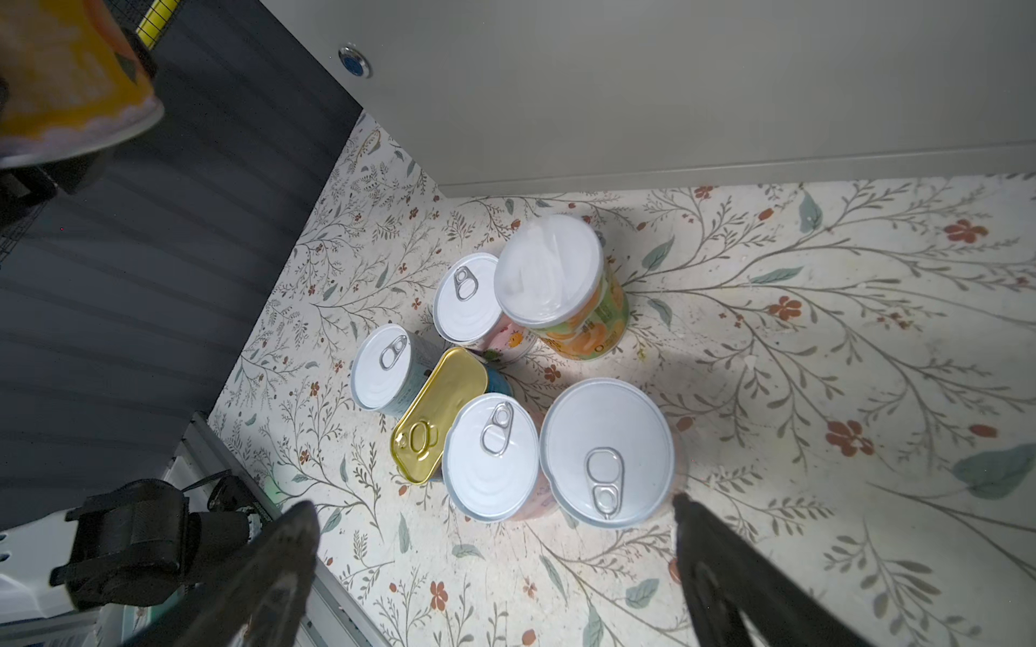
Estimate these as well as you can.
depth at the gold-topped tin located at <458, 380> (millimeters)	289
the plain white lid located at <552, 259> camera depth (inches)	9
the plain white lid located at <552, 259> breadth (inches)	3
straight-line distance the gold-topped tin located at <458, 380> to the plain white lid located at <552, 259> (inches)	5
